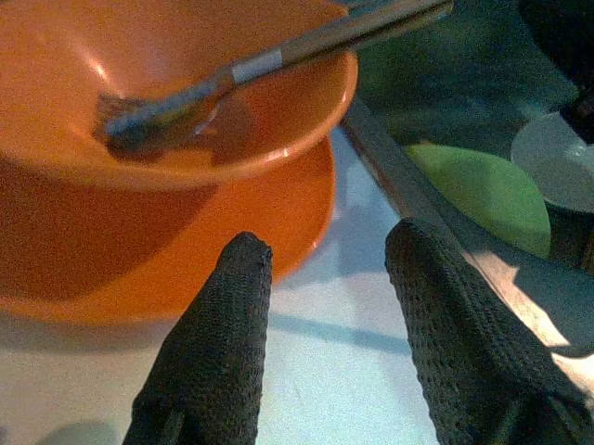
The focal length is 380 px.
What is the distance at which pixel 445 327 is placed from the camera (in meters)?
0.068

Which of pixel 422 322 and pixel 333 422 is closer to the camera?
pixel 422 322

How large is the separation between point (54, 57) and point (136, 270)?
0.350ft

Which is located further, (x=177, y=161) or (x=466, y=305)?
(x=177, y=161)

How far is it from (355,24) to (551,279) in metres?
0.154

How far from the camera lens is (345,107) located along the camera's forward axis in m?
0.159

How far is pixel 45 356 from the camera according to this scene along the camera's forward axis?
0.137 meters

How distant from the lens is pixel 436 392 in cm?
6.9

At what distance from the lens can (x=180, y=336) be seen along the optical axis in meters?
0.064

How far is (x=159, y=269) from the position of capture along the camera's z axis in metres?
0.157

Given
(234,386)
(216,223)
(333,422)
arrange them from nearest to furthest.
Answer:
(234,386)
(333,422)
(216,223)

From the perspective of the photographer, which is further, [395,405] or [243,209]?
[243,209]

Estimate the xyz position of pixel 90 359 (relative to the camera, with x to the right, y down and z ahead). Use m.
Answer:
(-0.078, 0.049, 0.139)

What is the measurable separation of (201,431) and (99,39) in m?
0.201

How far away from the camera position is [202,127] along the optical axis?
0.194 metres

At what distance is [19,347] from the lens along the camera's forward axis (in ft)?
0.450

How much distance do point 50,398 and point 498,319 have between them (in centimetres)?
14.7

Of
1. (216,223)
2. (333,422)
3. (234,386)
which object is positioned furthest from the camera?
(216,223)

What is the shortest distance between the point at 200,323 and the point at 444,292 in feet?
0.146

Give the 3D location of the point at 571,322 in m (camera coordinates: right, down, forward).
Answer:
(0.125, 0.044, 0.172)

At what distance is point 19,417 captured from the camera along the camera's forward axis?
0.422ft

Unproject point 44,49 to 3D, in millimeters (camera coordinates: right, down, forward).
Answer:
(-114, -79, 166)

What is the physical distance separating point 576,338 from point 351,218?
11.5 centimetres
